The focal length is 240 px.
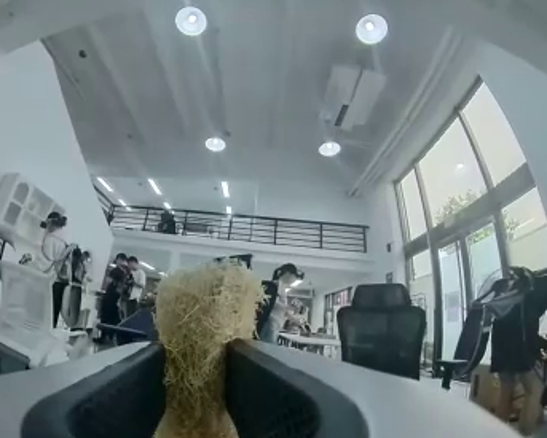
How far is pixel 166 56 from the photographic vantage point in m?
4.04

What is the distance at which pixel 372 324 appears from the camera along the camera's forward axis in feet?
4.47

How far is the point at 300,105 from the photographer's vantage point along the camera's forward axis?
5.21 m

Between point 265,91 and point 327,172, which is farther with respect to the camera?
point 327,172

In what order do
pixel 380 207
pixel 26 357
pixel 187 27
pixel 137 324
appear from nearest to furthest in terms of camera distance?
pixel 26 357 < pixel 137 324 < pixel 187 27 < pixel 380 207

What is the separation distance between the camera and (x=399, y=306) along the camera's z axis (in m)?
1.38

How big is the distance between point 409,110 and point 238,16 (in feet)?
11.48

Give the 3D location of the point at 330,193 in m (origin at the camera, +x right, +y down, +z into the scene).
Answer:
(1.625, -0.710, 6.998)

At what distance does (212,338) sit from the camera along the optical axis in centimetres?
9.1

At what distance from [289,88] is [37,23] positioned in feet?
15.28

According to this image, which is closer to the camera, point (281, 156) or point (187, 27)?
point (187, 27)

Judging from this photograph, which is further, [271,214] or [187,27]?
[271,214]

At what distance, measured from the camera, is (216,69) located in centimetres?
444.1

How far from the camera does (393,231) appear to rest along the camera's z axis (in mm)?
5642

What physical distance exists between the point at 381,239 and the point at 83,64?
8.09 metres

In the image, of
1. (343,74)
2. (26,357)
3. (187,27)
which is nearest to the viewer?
(26,357)

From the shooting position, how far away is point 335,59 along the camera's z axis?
4.22 metres

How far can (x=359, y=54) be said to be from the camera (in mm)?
4084

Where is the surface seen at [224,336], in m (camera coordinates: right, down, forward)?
(-0.019, 0.050, 0.094)

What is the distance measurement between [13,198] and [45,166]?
769 millimetres

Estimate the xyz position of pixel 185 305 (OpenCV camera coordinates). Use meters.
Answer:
(-0.035, 0.036, 0.091)

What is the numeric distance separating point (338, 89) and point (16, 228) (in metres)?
5.74

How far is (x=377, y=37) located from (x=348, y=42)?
72.6 centimetres
